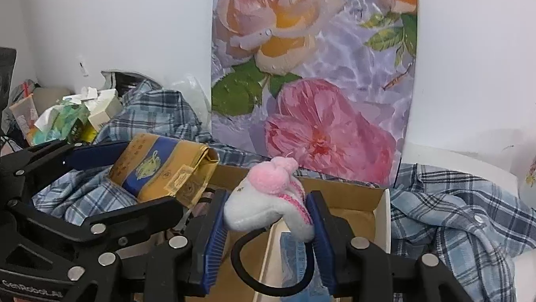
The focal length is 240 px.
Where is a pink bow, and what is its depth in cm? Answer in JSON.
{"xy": [266, 206], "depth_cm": 9.4}
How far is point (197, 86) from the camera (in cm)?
51.5
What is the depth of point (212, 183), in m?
0.315
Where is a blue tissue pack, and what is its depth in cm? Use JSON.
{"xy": [306, 301], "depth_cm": 15.5}
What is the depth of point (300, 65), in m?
0.295
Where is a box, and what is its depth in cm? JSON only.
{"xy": [381, 221], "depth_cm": 20.4}
